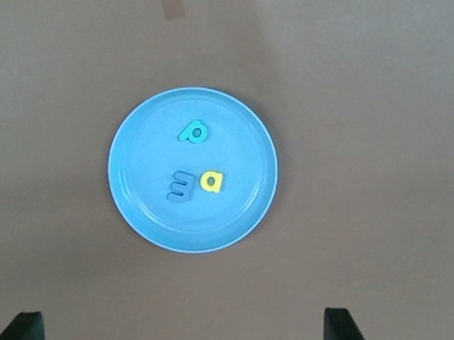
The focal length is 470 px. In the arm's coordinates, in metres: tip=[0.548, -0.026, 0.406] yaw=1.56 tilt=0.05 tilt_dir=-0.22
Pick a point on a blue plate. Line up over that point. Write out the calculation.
Blue plate: pixel (192, 154)
Spot straight below the gripper: (211, 145)
Error right in the picture ~ -0.023 m
Error up in the picture ~ -0.010 m
Picture right, in the arm's axes = (cos(yaw), sin(yaw)) = (cos(1.56), sin(1.56)) = (0.011, 1.000)
Picture up, in the arm's axes = (-sin(yaw), cos(yaw)) = (-1.000, 0.011)
Move = error right * picture right + error up * picture up = -0.023 * (0.011, 1.000) + (-0.010) * (-1.000, 0.011) = (0.010, -0.023) m
Goal = tip + move = (0.548, -0.026) + (0.010, -0.023) = (0.558, -0.049) m
Length of the move = sqrt(0.010**2 + (-0.023)**2) = 0.025 m
Lined up before the move (within 0.02 m)? 0.025 >= 0.02, so no
